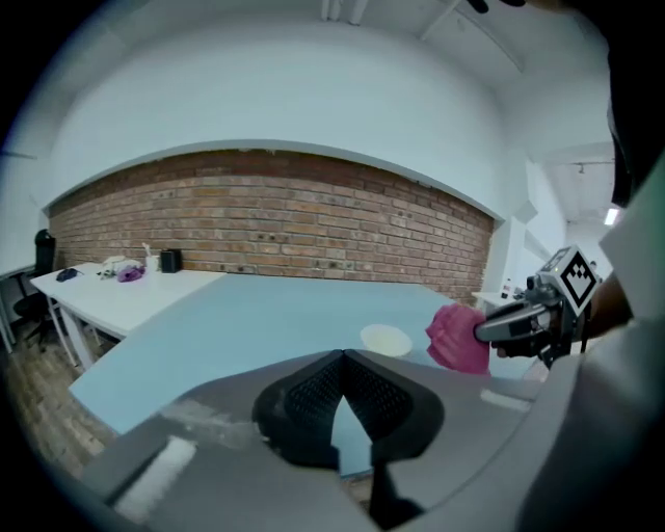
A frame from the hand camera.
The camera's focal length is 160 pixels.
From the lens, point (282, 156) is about 65.6 cm away.
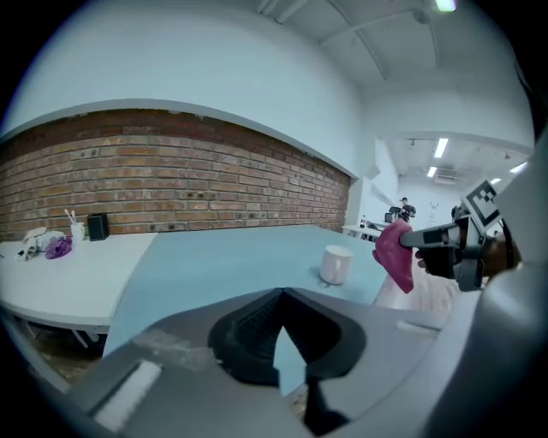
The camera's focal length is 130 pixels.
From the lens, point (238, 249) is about 49.9 cm away.
